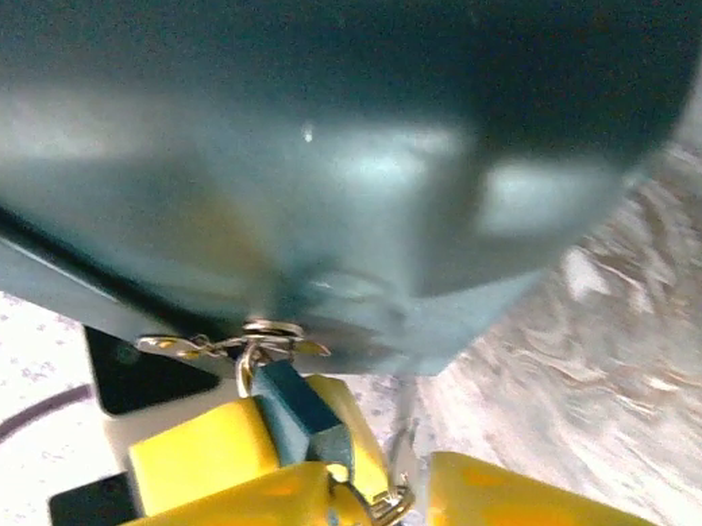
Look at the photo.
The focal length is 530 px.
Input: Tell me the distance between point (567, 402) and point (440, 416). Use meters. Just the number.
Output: 0.361
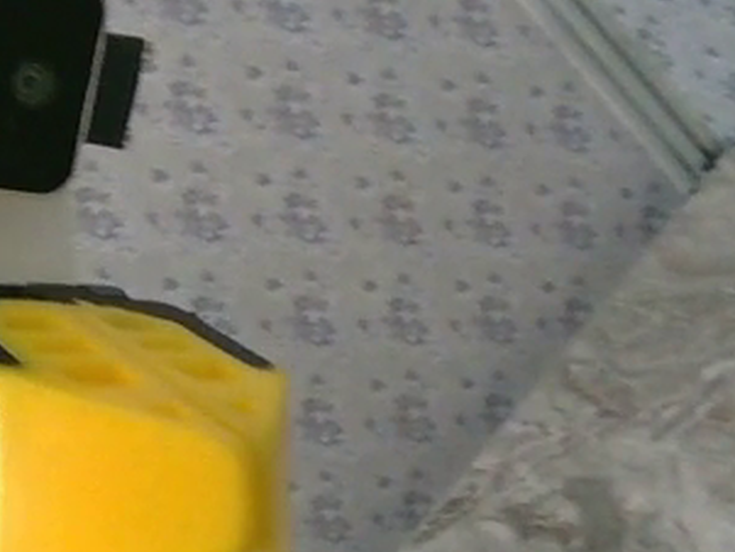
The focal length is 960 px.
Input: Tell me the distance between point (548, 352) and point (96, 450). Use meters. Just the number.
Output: 0.817
